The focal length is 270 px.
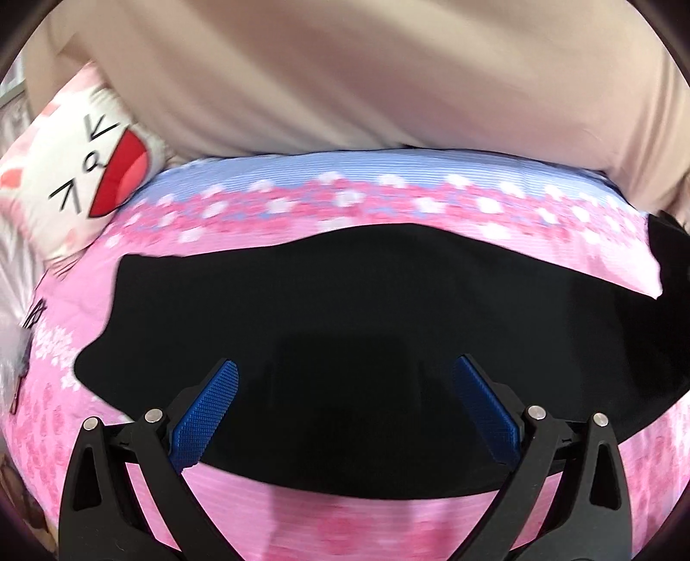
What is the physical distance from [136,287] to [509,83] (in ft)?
1.679

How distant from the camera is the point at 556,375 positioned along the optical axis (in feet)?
0.523

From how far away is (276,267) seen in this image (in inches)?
9.17

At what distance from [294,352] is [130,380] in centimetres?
16.7

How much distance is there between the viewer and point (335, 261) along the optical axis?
0.231 metres

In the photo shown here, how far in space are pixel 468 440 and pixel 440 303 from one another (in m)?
0.110

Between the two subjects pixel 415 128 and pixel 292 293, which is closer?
pixel 292 293

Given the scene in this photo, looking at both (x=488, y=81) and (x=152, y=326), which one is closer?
(x=152, y=326)

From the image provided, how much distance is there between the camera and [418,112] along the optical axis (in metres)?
0.317

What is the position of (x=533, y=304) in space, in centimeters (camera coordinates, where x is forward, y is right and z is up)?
(19.8, 17.3, -2.1)

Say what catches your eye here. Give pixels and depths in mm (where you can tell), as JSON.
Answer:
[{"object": "person", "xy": [345, 73], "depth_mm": 271}, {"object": "white cat-face pillow", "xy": [92, 172]}]

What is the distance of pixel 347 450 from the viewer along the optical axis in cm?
14.9

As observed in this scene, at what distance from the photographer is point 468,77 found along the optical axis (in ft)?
0.762

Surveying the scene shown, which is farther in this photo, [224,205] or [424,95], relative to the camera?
[224,205]

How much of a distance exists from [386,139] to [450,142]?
0.354 ft

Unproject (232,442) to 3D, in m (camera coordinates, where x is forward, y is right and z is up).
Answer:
(0.153, -0.080, -0.115)

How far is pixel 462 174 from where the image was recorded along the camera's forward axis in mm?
370

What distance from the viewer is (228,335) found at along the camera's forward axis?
200mm
